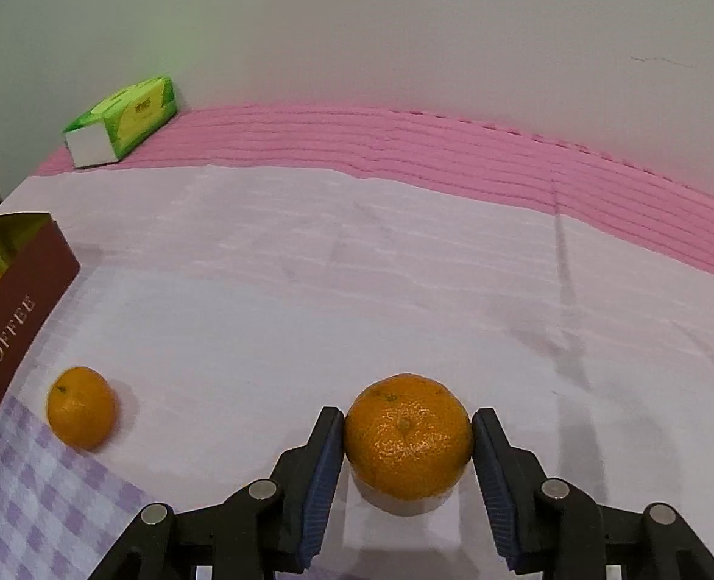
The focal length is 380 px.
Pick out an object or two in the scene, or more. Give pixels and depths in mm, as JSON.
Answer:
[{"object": "green tissue box", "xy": [120, 120], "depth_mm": 345}, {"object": "pink-and-purple cloth", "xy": [531, 305], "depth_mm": 192}, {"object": "tangerine", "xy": [407, 436], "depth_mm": 98}]

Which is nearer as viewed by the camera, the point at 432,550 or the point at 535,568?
the point at 535,568

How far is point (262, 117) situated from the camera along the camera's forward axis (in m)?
0.387

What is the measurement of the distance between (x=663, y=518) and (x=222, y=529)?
94 millimetres

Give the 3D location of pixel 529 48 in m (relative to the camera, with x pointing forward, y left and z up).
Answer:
(0.285, -0.157, 0.243)

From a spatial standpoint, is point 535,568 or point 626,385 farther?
point 626,385

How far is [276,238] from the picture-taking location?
0.237 m

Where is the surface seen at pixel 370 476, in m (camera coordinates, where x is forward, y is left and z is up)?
(0.100, -0.003, -0.054)

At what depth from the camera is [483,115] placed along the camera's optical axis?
0.353 metres

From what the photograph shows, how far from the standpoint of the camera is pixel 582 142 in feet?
1.083

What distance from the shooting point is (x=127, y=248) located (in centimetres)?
24.3

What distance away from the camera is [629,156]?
316 mm

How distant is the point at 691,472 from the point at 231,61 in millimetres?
558

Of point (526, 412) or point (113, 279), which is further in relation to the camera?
point (113, 279)

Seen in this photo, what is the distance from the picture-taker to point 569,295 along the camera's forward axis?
0.196 metres

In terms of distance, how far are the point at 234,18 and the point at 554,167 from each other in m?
0.387

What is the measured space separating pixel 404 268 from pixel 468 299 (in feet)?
0.134

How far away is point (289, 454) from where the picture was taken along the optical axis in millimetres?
93
